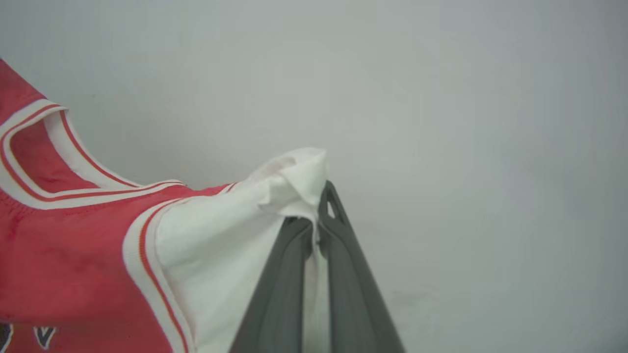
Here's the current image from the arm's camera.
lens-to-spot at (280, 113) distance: 41.3 centimeters.
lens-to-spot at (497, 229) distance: 41.8 centimeters.
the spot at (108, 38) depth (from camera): 39.8 centimeters.
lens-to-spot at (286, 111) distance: 41.0 centimeters.
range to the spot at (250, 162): 45.6 centimeters.
